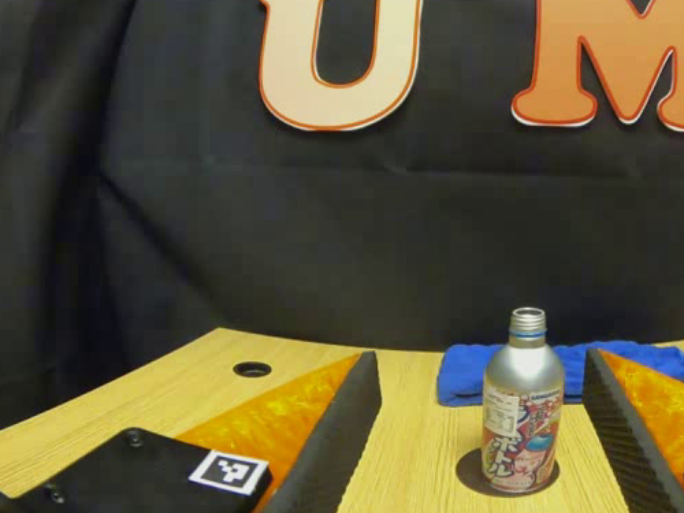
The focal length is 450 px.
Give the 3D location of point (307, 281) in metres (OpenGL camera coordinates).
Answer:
(-0.055, -0.044, -0.676)

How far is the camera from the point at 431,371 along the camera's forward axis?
0.591 m

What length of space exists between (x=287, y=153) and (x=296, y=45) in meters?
0.190

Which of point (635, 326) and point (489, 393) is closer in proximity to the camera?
point (489, 393)

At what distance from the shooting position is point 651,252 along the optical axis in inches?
20.03

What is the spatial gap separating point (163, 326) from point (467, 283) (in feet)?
1.861

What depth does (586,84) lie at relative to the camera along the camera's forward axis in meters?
0.460

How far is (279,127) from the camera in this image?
0.627 m

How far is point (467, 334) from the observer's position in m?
0.625

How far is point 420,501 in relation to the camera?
322 millimetres

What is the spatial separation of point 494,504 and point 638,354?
343 millimetres

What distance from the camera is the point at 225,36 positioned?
638 mm

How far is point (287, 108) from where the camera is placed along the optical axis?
0.618 meters

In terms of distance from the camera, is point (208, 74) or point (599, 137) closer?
point (599, 137)

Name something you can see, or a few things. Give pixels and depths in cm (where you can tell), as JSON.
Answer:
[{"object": "dark round coaster", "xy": [472, 478], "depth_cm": 34.1}, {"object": "water bottle", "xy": [523, 405]}]

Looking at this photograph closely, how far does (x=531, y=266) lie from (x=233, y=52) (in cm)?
60.0

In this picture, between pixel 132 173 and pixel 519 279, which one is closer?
pixel 519 279

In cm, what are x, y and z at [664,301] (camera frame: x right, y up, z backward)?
(46.9, -10.2, -52.8)
